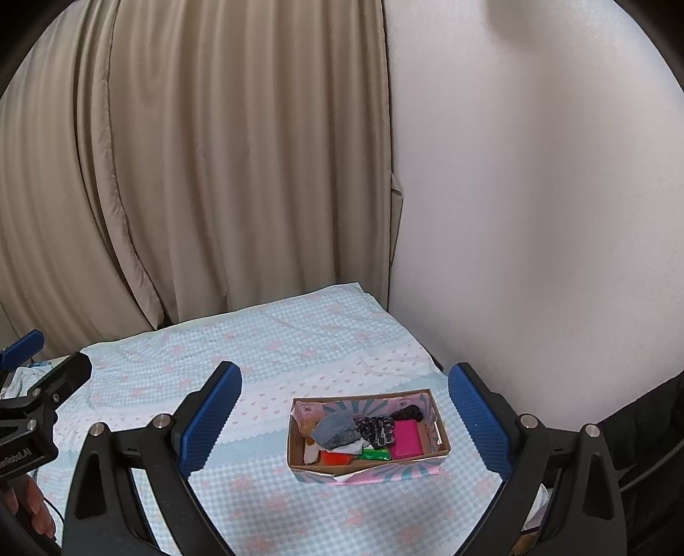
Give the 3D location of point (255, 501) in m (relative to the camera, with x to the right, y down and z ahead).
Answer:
(-0.191, 0.460, 0.414)

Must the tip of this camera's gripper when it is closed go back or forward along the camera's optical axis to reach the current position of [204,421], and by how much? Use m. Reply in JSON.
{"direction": "back", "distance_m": 0.051}

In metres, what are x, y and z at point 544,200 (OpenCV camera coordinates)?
(0.478, -0.213, 0.462)

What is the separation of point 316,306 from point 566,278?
84.3 cm

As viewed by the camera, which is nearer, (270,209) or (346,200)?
(270,209)

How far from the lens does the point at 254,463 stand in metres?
0.50

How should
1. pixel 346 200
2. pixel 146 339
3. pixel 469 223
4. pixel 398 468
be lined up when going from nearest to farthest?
1. pixel 398 468
2. pixel 469 223
3. pixel 146 339
4. pixel 346 200

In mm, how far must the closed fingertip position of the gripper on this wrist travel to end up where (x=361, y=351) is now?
716

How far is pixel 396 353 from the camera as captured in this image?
81.4 centimetres

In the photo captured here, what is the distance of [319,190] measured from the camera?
98.7 cm

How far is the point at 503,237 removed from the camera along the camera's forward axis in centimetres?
62.0

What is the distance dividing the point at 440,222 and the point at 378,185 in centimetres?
33.9

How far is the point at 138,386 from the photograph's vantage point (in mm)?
644

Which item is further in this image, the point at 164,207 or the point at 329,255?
the point at 329,255

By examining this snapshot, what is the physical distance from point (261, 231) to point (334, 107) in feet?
1.87

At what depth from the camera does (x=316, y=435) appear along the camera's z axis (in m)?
0.50

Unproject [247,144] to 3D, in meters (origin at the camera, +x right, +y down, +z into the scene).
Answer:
(-0.342, -0.520, 0.791)

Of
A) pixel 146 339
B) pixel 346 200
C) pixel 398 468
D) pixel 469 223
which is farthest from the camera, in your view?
pixel 346 200

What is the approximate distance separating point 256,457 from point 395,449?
1.075 feet

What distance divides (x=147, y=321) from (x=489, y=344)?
132.2cm

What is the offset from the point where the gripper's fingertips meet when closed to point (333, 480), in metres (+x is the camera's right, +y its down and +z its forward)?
(-0.021, 0.355, 0.312)

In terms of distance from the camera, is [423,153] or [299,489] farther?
[423,153]

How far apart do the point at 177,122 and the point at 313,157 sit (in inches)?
20.87

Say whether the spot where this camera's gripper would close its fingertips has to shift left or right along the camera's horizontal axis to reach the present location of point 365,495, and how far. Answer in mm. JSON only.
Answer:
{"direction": "right", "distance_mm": 46}

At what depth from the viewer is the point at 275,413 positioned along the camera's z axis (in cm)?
63.0

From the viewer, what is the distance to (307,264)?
1.15 metres

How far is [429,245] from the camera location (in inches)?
37.00
